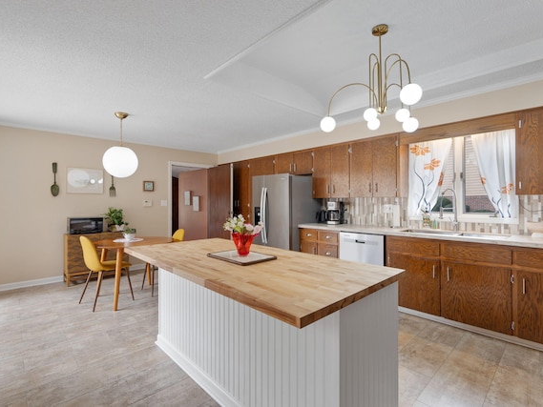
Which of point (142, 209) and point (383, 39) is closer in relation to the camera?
point (383, 39)

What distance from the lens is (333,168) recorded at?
13.4 ft

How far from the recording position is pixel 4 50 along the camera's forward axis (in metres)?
2.04

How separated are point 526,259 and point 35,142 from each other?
6.01m

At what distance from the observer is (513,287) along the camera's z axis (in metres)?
2.39

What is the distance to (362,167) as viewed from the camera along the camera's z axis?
3.73 m

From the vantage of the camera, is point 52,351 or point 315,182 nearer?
point 52,351

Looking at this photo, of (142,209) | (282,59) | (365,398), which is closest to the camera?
(365,398)

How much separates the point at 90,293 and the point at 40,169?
6.58 feet

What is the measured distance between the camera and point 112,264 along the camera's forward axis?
11.3 ft

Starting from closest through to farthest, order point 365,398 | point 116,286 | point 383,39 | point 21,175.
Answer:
point 365,398 < point 383,39 < point 116,286 < point 21,175

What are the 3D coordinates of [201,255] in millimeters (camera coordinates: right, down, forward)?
(-486, 366, 1955)

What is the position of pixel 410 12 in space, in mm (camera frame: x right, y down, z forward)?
(941, -1290, 1894)

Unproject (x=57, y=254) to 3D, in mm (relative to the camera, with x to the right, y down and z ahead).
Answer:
(-3280, 790, 4305)

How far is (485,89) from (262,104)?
223 centimetres

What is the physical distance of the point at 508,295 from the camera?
7.94 ft

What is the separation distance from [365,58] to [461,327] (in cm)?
268

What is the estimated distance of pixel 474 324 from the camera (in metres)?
2.60

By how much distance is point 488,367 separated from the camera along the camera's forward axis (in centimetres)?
207

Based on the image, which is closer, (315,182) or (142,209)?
(315,182)

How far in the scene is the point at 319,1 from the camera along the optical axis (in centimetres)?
155

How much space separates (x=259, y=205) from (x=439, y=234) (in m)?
2.62

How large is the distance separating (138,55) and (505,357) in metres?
3.69
